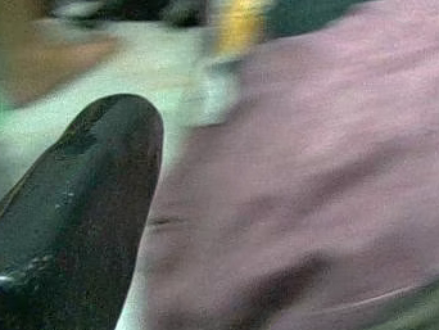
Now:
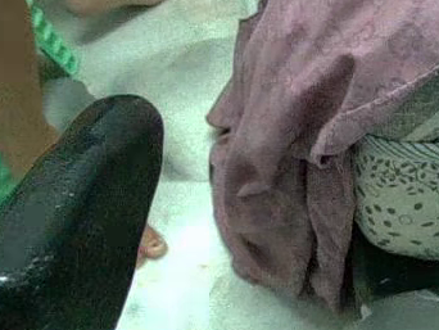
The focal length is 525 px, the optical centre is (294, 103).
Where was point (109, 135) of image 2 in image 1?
on the gripper
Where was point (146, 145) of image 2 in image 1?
on the gripper
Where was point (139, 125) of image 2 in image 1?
on the gripper
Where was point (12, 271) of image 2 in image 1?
on the gripper
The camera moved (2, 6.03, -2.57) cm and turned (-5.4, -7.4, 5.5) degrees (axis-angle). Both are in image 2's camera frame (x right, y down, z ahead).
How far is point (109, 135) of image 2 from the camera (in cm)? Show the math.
In image 1: it moves with the camera, so can't triangulate
Depth by eye ≈ 7.8 cm
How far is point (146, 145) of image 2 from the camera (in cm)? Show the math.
In image 1: it moves with the camera, so can't triangulate
Depth by eye ≈ 9.2 cm
